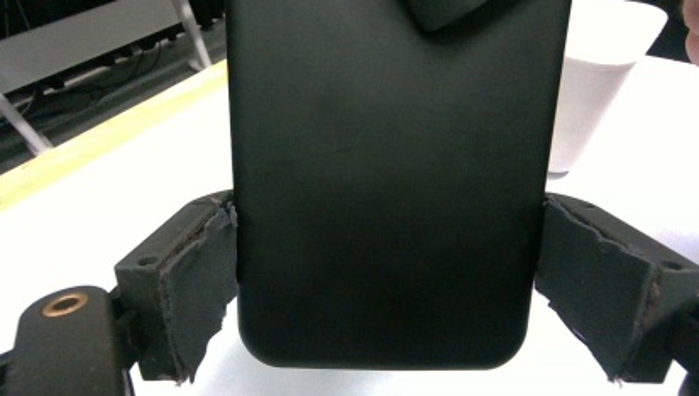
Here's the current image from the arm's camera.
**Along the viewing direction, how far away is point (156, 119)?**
The camera is 41.8 cm from point (156, 119).

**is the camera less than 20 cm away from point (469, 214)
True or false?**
True.

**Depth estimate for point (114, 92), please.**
That's 173.9 cm.

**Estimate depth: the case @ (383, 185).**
Roughly 8.8 cm.

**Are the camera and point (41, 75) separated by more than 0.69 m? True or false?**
True.

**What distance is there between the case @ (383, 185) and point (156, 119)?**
Roughly 41.0 cm.

